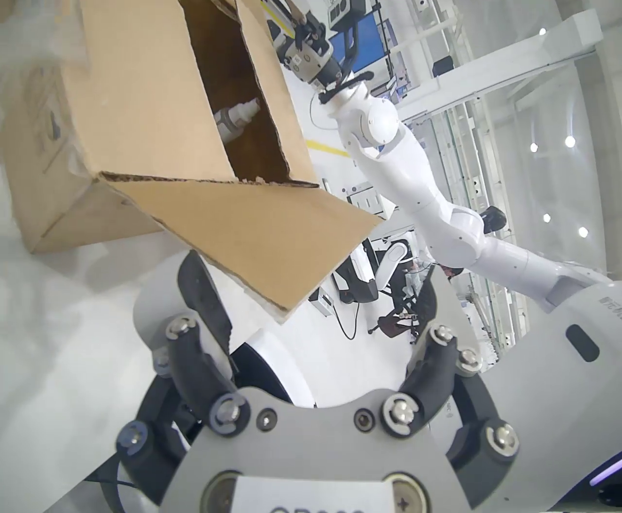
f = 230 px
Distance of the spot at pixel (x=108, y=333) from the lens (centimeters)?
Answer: 22.1
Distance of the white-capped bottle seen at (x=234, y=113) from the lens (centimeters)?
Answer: 29.9
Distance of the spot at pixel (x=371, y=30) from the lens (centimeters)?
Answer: 290.1
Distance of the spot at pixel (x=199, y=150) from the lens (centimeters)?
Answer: 17.6
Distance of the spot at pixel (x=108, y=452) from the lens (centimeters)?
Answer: 19.5
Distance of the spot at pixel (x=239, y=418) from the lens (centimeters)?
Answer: 5.8
